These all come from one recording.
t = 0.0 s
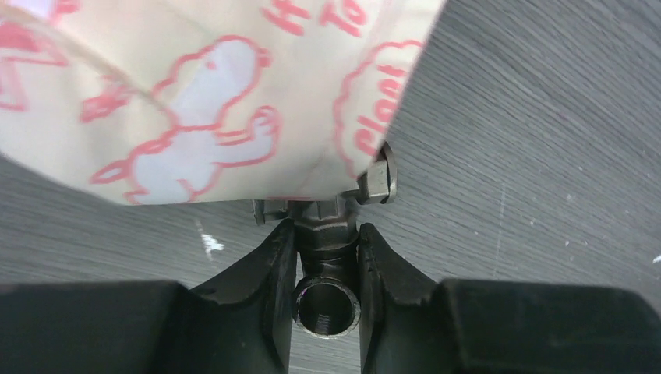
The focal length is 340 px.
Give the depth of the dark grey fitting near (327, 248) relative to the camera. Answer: 12.3 centimeters.
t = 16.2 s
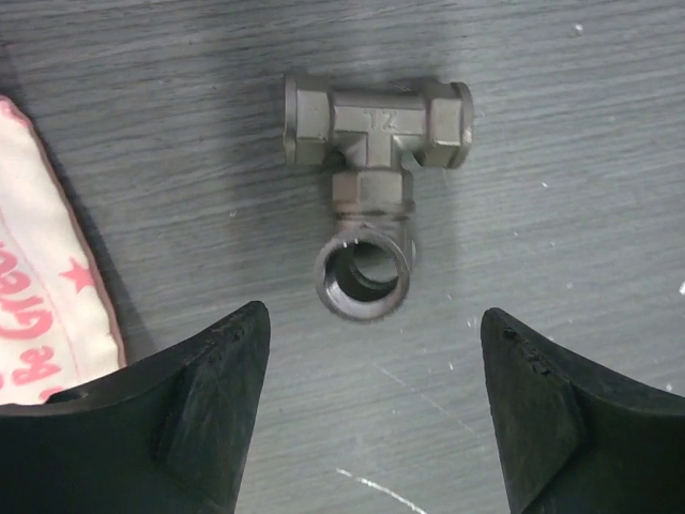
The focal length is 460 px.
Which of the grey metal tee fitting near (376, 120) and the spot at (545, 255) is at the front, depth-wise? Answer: The grey metal tee fitting near (376, 120).
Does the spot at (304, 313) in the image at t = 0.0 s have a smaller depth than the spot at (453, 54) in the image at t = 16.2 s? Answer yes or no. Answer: Yes.
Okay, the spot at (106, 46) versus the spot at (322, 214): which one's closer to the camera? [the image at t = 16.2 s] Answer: The spot at (106, 46).
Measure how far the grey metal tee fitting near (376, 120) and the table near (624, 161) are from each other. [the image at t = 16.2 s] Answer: 10.5 centimeters.
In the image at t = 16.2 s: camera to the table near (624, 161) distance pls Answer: 16.7 centimeters.
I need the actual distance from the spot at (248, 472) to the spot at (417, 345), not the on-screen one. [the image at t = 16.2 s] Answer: 9.5 centimeters.
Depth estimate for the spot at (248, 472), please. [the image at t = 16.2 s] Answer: 20.8 centimeters.
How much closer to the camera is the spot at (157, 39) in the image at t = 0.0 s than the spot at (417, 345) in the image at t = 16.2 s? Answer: 10.5 centimeters.
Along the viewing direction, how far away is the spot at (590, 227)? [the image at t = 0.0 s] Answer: 19.3 centimeters.
